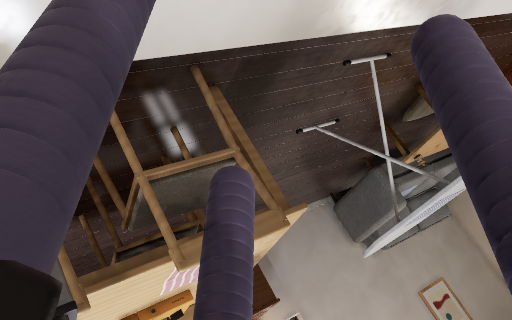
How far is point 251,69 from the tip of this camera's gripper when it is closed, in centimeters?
197.1

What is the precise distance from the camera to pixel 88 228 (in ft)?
7.82

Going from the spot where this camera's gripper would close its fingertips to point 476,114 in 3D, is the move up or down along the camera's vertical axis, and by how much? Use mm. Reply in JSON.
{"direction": "down", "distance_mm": 19}

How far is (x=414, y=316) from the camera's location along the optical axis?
175.91 inches

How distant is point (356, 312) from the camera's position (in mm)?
4265

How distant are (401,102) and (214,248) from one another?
3615 mm

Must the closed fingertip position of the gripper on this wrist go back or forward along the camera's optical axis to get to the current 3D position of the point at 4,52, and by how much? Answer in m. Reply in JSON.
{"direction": "forward", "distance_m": 0.159}

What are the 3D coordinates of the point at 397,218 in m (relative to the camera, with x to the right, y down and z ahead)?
(0.846, 0.350, 2.691)

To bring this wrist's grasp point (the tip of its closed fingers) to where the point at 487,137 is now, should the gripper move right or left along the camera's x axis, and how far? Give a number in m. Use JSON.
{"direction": "right", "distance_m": 0.040}

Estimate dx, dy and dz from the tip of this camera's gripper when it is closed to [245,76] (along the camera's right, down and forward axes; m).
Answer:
(-0.053, -0.360, 1.956)

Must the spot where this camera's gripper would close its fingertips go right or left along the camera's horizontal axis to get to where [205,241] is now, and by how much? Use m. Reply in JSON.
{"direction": "left", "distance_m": 0.020}

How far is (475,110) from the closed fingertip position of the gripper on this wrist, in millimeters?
64

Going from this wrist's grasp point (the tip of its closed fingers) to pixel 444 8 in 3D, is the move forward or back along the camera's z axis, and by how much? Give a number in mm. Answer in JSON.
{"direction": "forward", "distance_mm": 429}

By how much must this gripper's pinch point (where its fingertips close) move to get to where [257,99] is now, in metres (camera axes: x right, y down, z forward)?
(0.004, -0.285, 2.196)

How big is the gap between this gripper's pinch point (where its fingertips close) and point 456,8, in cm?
54.1

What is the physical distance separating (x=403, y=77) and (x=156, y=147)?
5.972 feet

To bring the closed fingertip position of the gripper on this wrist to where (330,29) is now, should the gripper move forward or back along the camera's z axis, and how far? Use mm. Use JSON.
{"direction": "forward", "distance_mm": 336}

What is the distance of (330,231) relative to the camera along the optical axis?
4.70 metres

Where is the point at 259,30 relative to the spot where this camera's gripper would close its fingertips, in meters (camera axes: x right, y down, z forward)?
(-0.001, -0.090, 0.276)

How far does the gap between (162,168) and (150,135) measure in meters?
0.61
